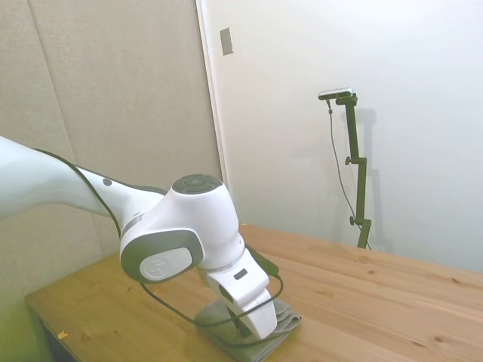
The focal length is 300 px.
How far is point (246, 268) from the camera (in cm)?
45.7
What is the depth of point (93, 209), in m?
0.47
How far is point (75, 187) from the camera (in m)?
0.44
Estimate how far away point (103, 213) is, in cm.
47.6
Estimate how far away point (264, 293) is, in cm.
45.0
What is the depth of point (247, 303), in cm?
43.8
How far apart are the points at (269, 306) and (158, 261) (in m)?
0.18
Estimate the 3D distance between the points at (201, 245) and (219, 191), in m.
0.08
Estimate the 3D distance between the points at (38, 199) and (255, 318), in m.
0.34
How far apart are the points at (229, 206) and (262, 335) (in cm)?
20.3
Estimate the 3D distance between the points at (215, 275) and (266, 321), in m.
0.10
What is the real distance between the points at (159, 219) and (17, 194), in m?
0.16
